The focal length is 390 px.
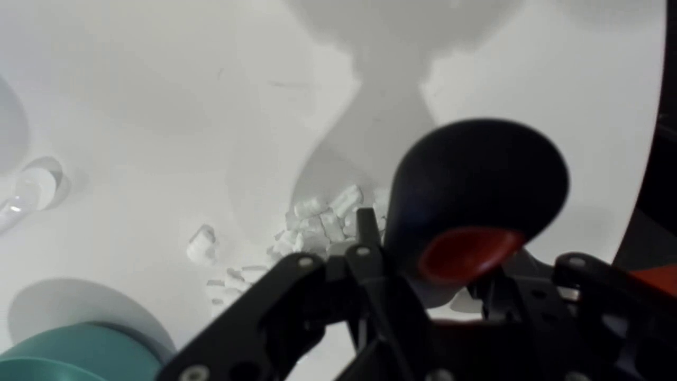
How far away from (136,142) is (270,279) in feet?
0.77

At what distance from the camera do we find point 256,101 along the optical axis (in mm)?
273

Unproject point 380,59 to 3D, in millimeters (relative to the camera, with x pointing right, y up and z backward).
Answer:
(25, 87, -254)

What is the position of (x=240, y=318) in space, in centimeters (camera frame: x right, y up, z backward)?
(-2.4, -3.1, -9.4)

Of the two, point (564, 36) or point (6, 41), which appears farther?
point (6, 41)

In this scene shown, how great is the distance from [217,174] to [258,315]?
22.1 centimetres

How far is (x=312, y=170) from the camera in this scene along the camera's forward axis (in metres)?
0.29

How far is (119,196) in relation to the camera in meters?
0.31

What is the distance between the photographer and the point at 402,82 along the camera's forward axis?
0.852 feet

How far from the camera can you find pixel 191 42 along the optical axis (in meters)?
0.26

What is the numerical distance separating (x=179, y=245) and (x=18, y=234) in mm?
145

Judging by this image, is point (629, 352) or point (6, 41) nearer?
point (629, 352)

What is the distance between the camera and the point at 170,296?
0.35 m

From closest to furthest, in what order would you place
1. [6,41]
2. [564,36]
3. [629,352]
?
1. [629,352]
2. [564,36]
3. [6,41]

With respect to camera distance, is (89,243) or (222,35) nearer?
(222,35)

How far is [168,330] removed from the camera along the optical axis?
0.37 metres

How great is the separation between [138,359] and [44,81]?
0.24 m

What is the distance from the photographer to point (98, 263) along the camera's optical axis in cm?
34.6

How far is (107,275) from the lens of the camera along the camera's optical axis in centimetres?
35.1

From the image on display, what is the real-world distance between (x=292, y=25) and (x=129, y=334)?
12.90 inches

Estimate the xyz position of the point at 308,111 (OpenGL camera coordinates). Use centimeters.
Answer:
(-2.4, 5.6, -27.3)

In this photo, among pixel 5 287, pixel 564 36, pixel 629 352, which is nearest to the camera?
pixel 629 352

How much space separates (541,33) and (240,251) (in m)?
0.27
